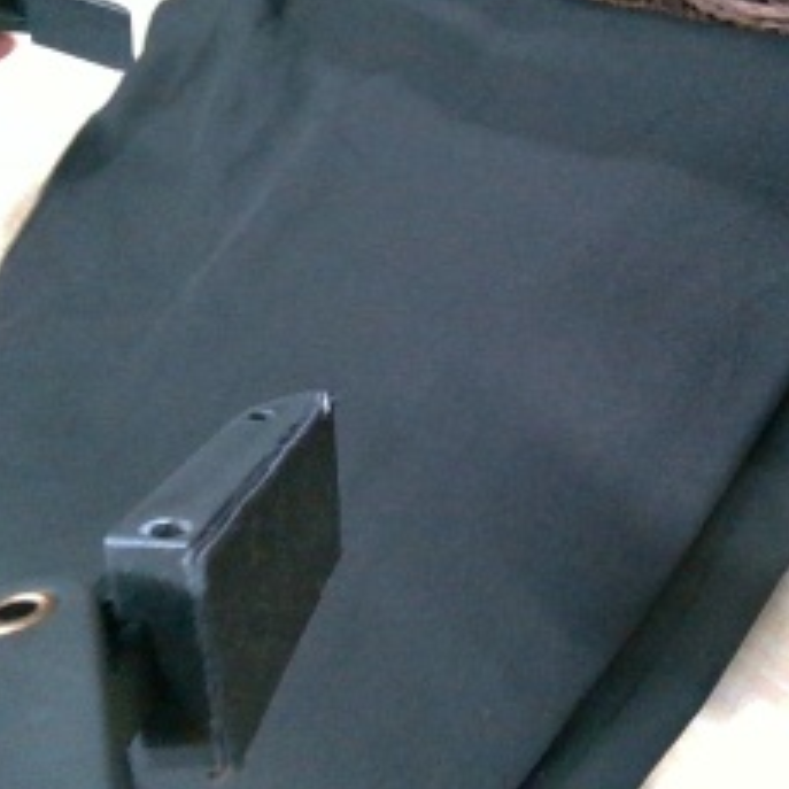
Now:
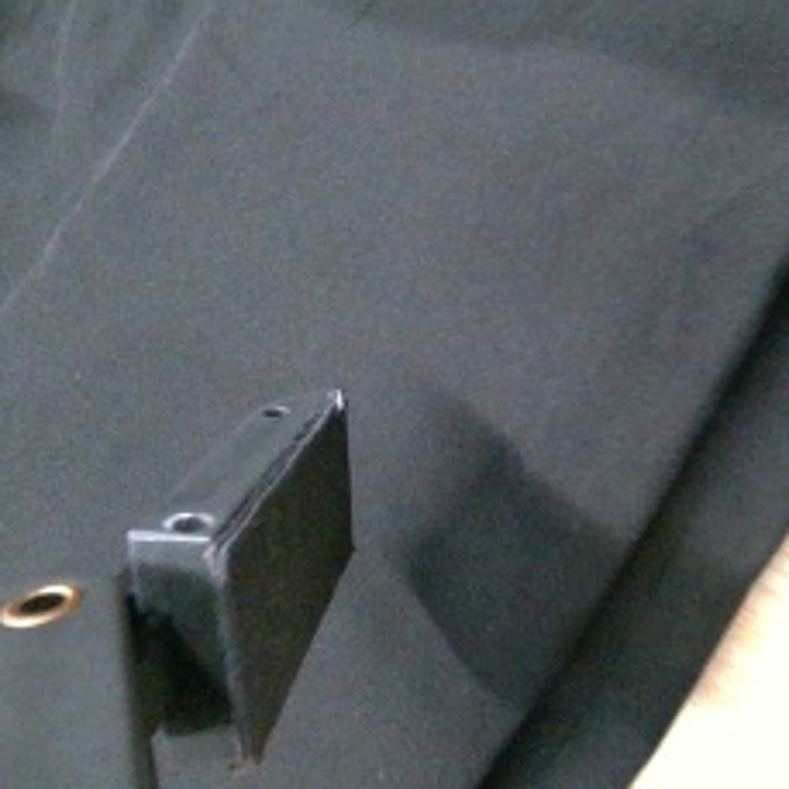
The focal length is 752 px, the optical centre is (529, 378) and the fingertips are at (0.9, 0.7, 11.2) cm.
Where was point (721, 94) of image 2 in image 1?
[765, 205]
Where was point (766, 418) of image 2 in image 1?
out of view
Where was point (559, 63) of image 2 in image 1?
[639, 172]
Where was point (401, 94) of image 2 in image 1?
[502, 185]
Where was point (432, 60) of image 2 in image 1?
[529, 160]
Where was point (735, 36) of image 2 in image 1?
[776, 163]
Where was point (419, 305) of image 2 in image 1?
[517, 353]
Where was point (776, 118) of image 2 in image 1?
out of view
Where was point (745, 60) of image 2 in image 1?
[784, 181]
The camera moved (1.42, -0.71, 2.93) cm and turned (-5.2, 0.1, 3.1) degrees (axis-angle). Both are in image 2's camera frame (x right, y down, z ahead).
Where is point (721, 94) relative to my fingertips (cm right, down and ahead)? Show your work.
Same point in image 1: (765, 205)
Lens distortion: small
With the camera's turn undone = (765, 205) rotated by (5.2, -0.1, -3.1) degrees = (758, 119)
Shift in x = 758 − 721 = 37 px
Pixels from centre = 758 − 529 = 229 px
Depth = (focal length × move right − pixels from centre × move ahead) ÷ shift = (752 × 1.42 − 229 × 2.93) ÷ 37 = (1067.84 − 670.97) ÷ 37 = 396.87 ÷ 37 = 10.7 cm
Right of the camera = (x − centre x) × depth ÷ focal length = (721 − 529) × 10.7 ÷ 752 = 2.7 cm
Down from the camera = (y − centre y) × depth ÷ focal length = (94 − 378) × 10.7 ÷ 752 = -4.0 cm
From the fingertips = (right, down, depth) − fingertips = (2.7, -4.0, 10.7) − (0.9, 0.7, 11.2) = (1.8, -4.7, -0.5) cm
Between the fingers? no
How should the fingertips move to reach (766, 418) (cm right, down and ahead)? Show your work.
Same point in image 1: out of view, so can't triangulate
Estimated depth ≈ 10.2 cm
Right of the camera = (x − centre x) × depth ÷ focal length = (766 − 529) × 10.2 ÷ 752 = 3.2 cm
Down from the camera = (y − centre y) × depth ÷ focal length = (418 − 378) × 10.2 ÷ 752 = 0.5 cm
From the fingertips = (right, down, depth) − fingertips = (3.2, 0.5, 10.2) − (0.9, 0.7, 11.2) = (2.3, -0.2, -1.0) cm
Between the fingers? maybe
